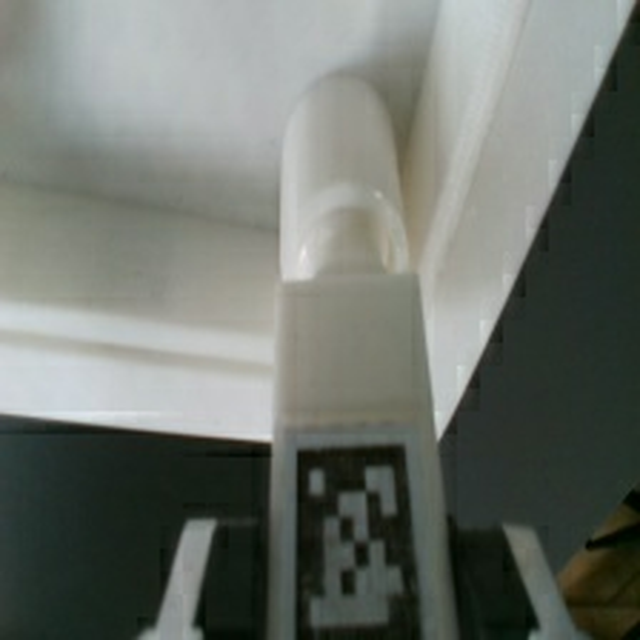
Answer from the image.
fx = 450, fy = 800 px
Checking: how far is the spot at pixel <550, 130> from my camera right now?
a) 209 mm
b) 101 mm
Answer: b)
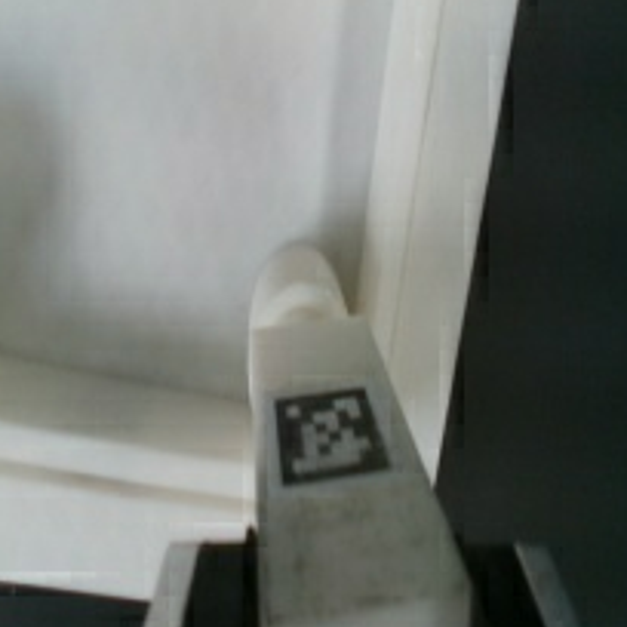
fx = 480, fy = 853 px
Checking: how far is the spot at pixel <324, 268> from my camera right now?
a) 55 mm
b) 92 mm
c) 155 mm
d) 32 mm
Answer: c)
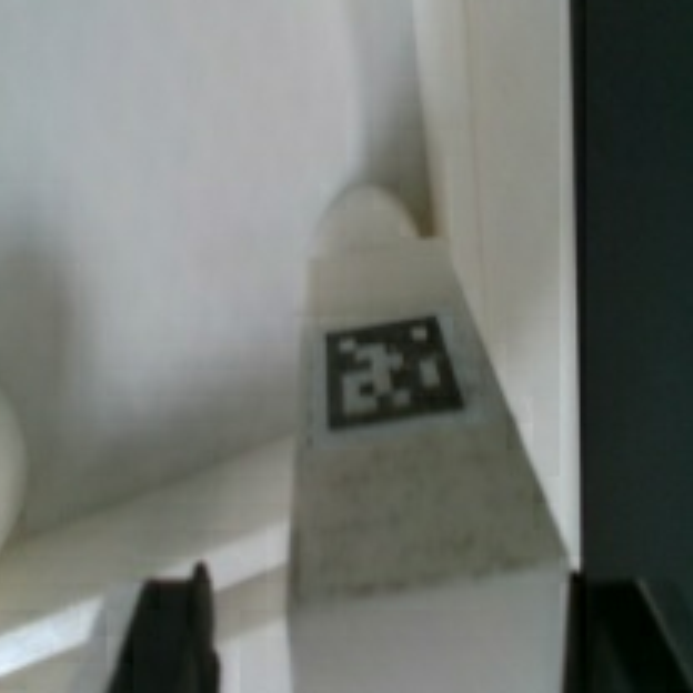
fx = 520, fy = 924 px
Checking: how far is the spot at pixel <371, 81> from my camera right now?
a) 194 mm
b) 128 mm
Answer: b)
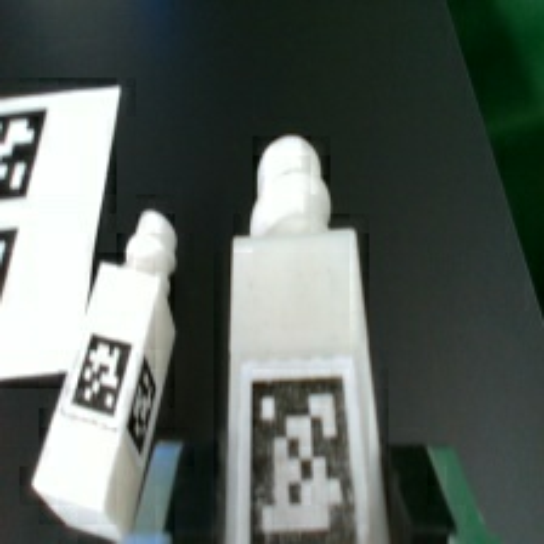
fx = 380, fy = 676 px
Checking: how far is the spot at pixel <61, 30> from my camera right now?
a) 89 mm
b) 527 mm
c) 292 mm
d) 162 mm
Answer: c)
